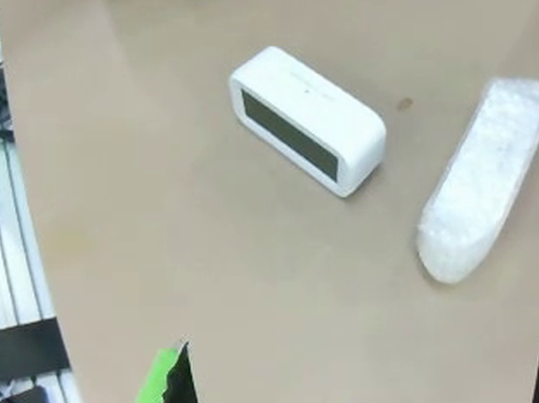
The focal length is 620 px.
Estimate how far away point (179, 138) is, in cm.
55.7
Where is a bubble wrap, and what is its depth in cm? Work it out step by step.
Pixel: (466, 211)
Edge pixels: (450, 161), (516, 194)
Span in the image = √((516 − 450)² + (194 − 161)²) = 74 px
True span ≈ 5.4 cm
Depth = focal length × true span ÷ span in the image = 620 × 5.4 ÷ 74 = 45.2 cm
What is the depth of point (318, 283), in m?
0.488
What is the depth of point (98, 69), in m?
0.600
